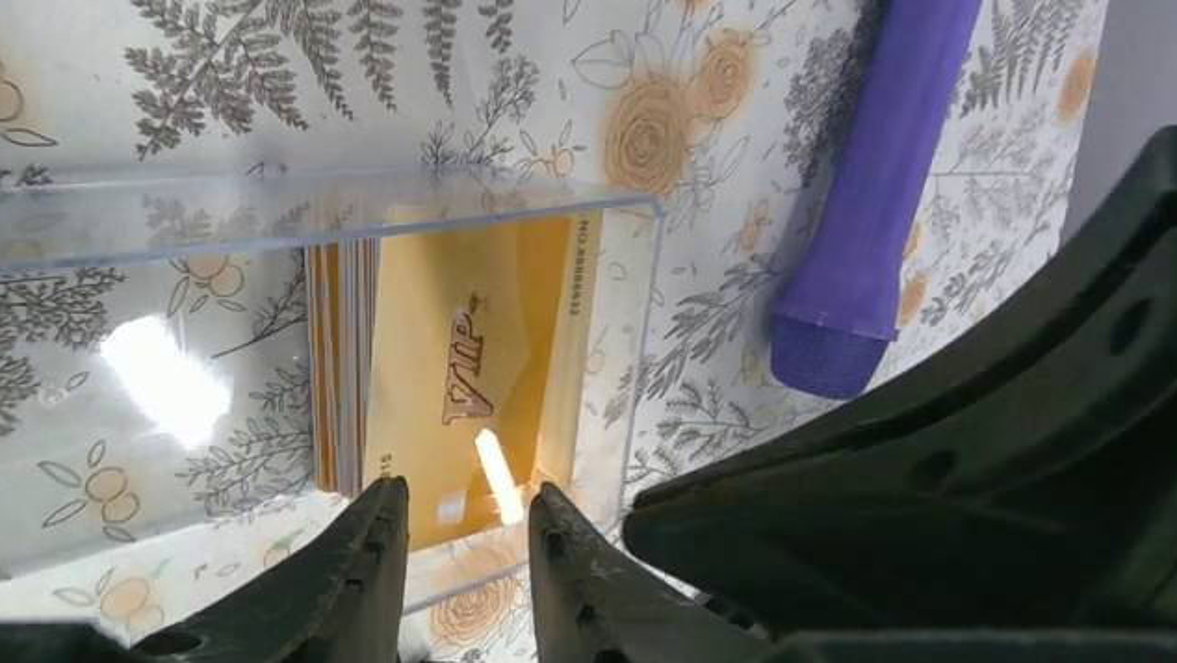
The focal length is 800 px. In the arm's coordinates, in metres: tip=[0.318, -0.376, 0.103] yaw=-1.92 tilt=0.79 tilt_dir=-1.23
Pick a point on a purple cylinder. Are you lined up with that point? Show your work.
Purple cylinder: pixel (834, 312)
Where the gripper would land if lowered vertically: (351, 420)
Offset right in the picture ≈ 0.222 m
Offset up in the picture ≈ -0.018 m (measured parallel to the ground, though from here the point appears above the landing spot)
Picture right, in the arm's axes = (cos(yaw), sin(yaw)) = (cos(-1.92), sin(-1.92)) = (-0.342, -0.940)
Picture up, in the arm's axes = (-sin(yaw), cos(yaw)) = (0.940, -0.342)
Move = offset right · picture right + offset up · picture up = 0.222 · (-0.342, -0.940) + (-0.018) · (0.940, -0.342) = (-0.093, -0.203) m
New position = tip + move = (0.318, -0.376) + (-0.093, -0.203) = (0.225, -0.579) m
Distance to move = √((-0.093)² + (-0.203)²) = 0.223 m
Lined up (within 0.02 m)? 0.223 ≥ 0.02, so no
